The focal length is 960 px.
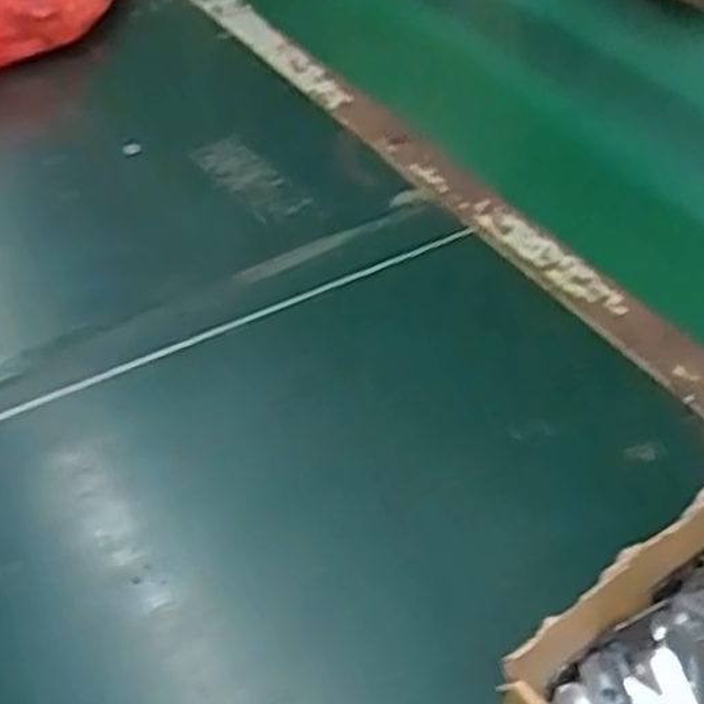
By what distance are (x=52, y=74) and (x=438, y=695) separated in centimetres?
62.5

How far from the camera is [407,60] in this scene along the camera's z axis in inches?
38.52

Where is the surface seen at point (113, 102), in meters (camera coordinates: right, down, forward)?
(-0.186, -0.194, 0.783)

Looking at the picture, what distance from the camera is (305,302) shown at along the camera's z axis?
1.972 feet

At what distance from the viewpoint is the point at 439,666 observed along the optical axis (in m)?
0.421

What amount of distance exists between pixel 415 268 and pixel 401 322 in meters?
0.068

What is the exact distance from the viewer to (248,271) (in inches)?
24.71

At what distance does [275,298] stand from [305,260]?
44 mm

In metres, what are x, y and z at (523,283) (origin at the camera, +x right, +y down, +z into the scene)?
(0.111, -0.043, 0.621)

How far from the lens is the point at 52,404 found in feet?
1.794

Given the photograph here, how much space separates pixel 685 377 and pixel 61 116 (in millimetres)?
515

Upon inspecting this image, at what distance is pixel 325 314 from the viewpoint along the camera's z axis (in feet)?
1.943

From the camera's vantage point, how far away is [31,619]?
444 mm

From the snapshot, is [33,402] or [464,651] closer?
[464,651]

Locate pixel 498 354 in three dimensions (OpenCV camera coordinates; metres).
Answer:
(0.086, 0.002, 0.566)

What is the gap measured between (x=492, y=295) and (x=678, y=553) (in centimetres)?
23.0

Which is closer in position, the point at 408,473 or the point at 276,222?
the point at 408,473

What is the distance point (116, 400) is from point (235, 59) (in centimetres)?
40.3

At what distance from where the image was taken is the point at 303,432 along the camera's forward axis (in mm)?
522

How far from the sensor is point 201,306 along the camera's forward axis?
23.71 inches

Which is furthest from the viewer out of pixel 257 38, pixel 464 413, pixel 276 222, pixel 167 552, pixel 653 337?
pixel 257 38

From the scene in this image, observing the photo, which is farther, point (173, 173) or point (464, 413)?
point (173, 173)

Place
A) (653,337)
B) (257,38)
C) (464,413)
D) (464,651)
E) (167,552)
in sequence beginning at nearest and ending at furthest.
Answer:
1. (464,651)
2. (167,552)
3. (464,413)
4. (653,337)
5. (257,38)
